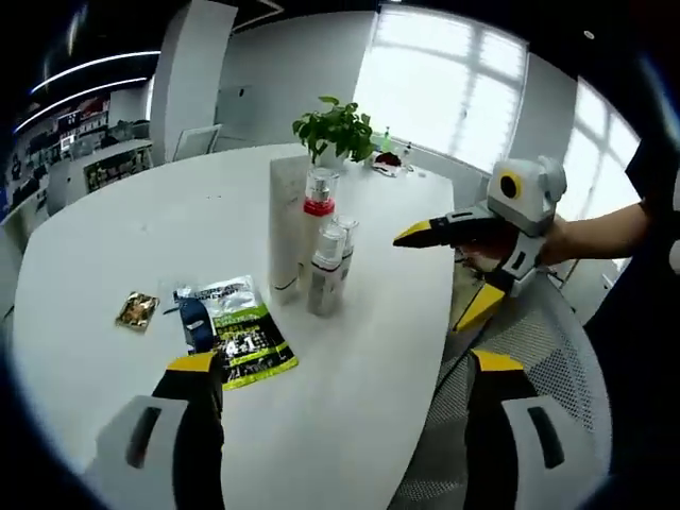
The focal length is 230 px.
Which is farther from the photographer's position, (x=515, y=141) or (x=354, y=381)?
(x=515, y=141)

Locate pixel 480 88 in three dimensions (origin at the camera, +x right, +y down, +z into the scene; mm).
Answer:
(1419, -1733, 1537)

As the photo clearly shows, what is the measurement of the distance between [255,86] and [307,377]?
3508 millimetres

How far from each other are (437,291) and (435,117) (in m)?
2.286

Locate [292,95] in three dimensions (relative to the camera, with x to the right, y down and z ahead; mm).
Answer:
(-664, -2018, 2270)

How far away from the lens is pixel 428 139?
206.0cm

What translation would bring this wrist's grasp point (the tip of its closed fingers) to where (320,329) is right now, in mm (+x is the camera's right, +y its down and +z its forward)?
(-29, 45, 149)

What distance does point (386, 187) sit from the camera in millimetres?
900

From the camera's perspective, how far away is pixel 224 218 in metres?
0.446

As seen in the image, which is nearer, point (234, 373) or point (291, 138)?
point (234, 373)

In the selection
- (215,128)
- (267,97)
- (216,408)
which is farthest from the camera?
(267,97)

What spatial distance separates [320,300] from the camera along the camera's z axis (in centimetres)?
27.0

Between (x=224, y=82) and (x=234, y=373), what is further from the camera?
(x=224, y=82)

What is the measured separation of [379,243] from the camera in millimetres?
489

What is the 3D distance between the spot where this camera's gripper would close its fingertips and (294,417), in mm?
129

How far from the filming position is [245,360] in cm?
21.0

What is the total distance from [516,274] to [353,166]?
110.1 centimetres

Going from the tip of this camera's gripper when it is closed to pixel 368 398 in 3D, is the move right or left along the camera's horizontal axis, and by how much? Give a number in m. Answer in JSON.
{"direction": "right", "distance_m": 0.027}

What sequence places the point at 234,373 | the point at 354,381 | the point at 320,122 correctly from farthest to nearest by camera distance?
1. the point at 320,122
2. the point at 354,381
3. the point at 234,373

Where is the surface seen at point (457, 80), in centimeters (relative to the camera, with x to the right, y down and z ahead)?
(117.9, -182.9, 160.1)

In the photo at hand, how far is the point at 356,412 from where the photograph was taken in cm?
19.0

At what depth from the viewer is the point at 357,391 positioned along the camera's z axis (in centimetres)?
21.2

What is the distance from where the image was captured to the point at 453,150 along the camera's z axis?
2.000m

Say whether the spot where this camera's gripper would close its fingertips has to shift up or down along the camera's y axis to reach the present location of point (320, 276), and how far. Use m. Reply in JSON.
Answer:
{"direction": "up", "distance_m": 0.026}

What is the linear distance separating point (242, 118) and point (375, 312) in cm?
350.0

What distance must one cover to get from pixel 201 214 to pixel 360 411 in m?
0.503

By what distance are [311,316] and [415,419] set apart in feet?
0.612
